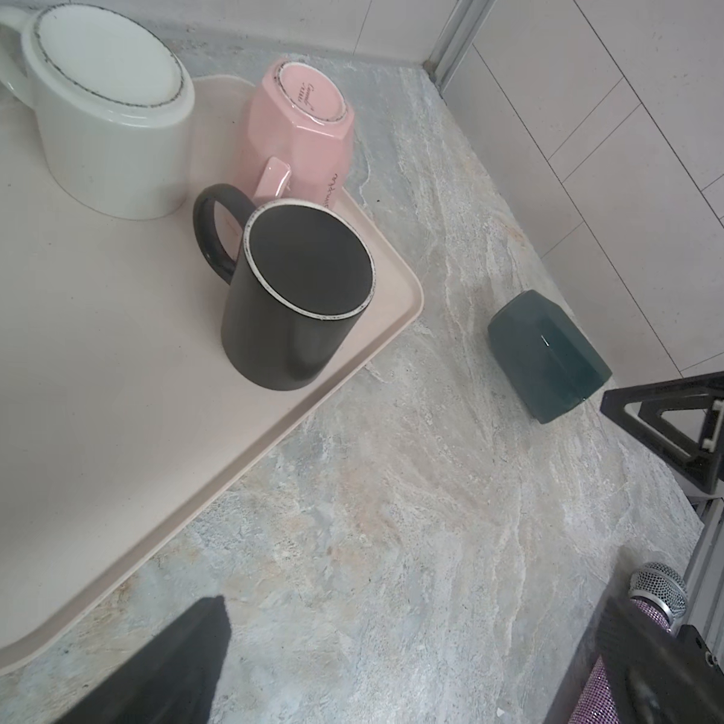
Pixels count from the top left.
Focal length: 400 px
If I want the fingers aimed exactly at the black mug at (302, 282), how do I shift them without going forward? Report lengths in inches. Answer: left: 2.5 inches / up: 1.2 inches
If I want the fingers aimed exactly at the white mug at (105, 86), how do I shift them without going forward? Report lengths in inches. Answer: left: 6.8 inches / up: 4.8 inches
If I want the fingers aimed exactly at the pink mug at (294, 161), how do I shift them without going forward? Report lengths in inches. Answer: left: 3.1 inches / up: 3.5 inches
In the approach direction, what's the distance between the fingertips and the tray at (61, 418)? Report lengths in inches. Answer: about 5.1 inches
Check: the tray at (61, 418) lies to the left of the end effector? Reply YES or NO. Answer: YES
